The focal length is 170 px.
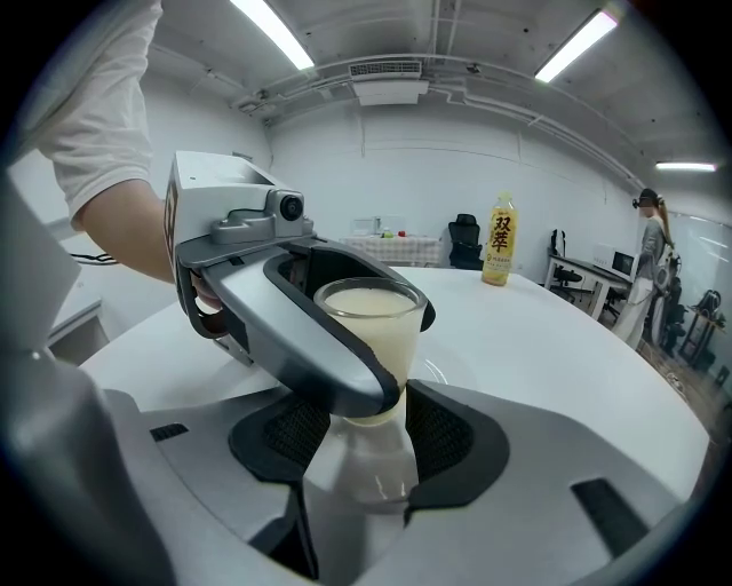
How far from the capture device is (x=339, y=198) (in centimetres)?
262.6

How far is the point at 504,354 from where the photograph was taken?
0.159 m

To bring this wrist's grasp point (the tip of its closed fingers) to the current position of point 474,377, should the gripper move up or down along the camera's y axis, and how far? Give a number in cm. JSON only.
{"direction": "down", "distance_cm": 2.5}

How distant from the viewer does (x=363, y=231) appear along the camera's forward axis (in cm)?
245.9

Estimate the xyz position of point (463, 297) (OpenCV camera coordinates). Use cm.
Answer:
(18.1, 0.6, 30.0)

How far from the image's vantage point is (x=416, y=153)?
2.165 metres

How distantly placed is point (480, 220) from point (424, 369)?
3142 mm

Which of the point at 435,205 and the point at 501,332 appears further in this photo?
the point at 435,205

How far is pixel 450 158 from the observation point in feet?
6.901

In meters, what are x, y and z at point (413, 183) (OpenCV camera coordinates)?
(0.711, -1.712, 2.364)

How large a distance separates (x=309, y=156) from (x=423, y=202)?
206.5cm

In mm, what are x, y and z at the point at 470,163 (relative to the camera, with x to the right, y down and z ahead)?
(1604, -2040, 2065)

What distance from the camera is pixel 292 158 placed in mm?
2415

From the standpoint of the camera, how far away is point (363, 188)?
2508 mm

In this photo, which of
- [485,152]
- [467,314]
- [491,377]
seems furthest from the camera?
[485,152]

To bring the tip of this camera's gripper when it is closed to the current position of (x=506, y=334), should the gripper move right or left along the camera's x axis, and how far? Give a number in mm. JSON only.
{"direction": "right", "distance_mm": 190}

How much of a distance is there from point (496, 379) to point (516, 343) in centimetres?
7.8

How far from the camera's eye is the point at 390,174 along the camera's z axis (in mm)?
2360

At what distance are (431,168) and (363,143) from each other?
1.146m

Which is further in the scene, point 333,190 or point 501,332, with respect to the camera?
point 333,190

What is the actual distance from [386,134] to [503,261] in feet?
9.806

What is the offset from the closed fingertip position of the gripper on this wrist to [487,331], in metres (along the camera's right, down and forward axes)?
(0.167, -0.003, 0.093)

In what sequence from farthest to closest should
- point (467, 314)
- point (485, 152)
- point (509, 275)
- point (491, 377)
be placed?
point (485, 152)
point (509, 275)
point (467, 314)
point (491, 377)

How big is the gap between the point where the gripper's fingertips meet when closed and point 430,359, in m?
0.092

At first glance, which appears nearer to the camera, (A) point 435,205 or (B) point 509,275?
(B) point 509,275

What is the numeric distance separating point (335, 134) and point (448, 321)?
333.7 centimetres

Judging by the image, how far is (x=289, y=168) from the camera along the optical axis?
249.7cm
